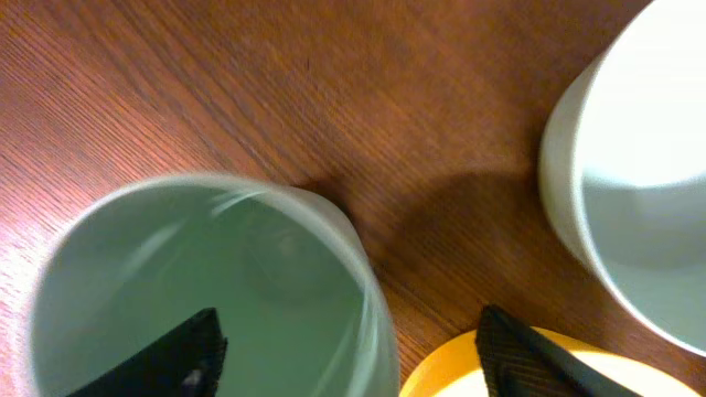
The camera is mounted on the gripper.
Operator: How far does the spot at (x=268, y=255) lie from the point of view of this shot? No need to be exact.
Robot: 0.15 m
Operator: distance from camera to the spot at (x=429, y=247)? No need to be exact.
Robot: 0.15 m
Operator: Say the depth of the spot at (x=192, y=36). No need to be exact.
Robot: 0.15 m
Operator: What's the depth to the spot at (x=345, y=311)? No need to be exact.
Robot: 0.15 m
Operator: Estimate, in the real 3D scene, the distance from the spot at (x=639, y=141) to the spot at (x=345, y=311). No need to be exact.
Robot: 0.14 m
